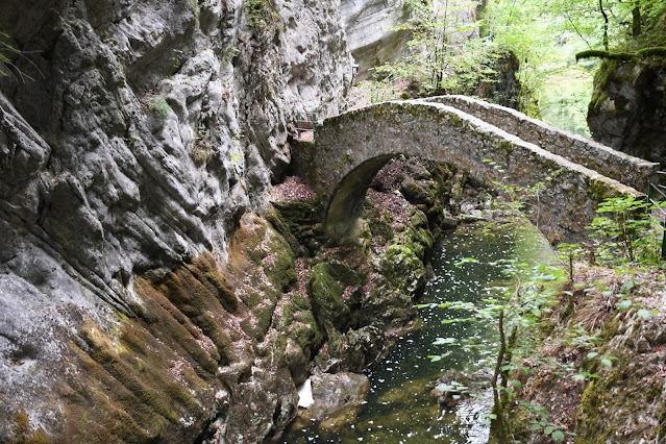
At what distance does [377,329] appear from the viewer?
38.3 ft

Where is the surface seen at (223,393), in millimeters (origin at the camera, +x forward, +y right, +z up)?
(8297, -2015, -3157)

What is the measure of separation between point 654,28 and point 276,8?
401 inches

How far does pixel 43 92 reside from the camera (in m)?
6.42

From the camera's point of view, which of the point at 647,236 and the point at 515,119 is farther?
the point at 515,119

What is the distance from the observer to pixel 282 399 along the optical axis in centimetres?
891

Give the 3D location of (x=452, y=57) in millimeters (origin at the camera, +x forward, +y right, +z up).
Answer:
(17484, 4650, 6369)

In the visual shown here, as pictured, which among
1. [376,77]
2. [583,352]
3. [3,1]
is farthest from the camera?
[376,77]

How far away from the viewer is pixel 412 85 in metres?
20.7

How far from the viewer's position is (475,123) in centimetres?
888

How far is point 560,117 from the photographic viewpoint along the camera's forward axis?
33.0m

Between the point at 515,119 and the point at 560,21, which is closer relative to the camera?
the point at 515,119

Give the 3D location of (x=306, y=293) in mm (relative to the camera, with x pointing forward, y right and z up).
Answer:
(11766, -680, -1864)

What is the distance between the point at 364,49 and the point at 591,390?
20.3 m

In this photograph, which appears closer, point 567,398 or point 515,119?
point 567,398

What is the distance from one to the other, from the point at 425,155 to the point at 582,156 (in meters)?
3.32

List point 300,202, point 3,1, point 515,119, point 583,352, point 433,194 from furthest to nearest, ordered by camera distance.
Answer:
point 433,194 > point 300,202 > point 515,119 > point 3,1 > point 583,352

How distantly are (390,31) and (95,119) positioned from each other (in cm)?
1792

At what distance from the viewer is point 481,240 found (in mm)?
17859

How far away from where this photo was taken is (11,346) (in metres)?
5.57

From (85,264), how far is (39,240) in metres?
0.72

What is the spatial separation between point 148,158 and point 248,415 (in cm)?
497

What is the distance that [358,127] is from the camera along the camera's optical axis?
1244 centimetres
